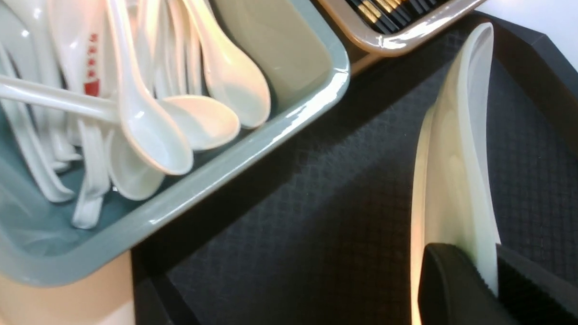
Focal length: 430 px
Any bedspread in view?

No

